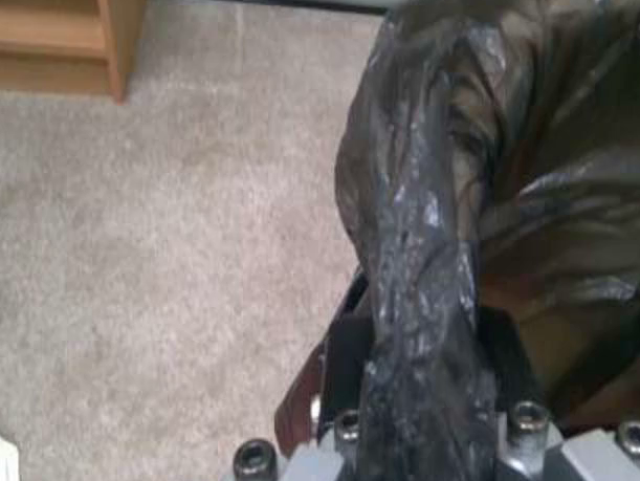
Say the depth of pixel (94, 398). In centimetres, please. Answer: 59.7 centimetres
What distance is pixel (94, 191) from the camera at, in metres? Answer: 0.798 metres
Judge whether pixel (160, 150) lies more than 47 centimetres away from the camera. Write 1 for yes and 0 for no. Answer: 1
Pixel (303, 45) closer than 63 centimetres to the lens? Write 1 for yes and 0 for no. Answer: 0
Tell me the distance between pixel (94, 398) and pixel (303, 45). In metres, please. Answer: 0.720 metres
